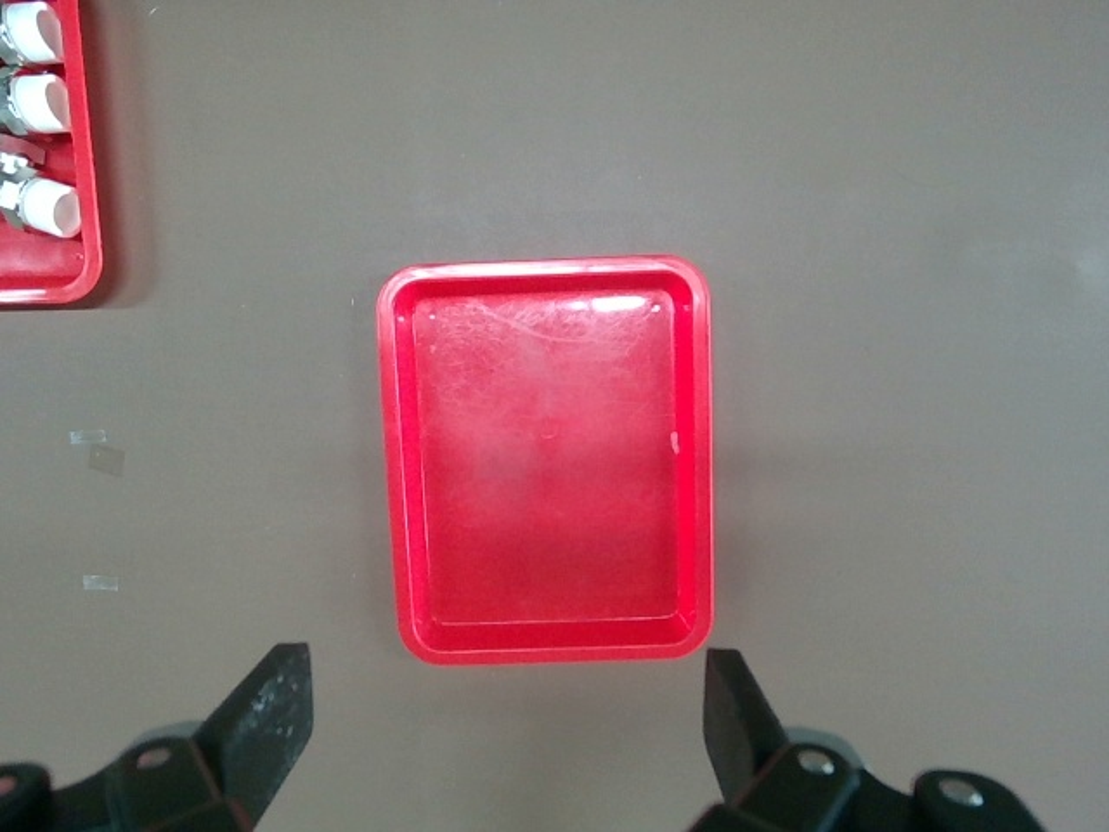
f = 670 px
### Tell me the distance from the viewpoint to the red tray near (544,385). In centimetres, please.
About 56.8 cm.

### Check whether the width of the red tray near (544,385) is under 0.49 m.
Yes.

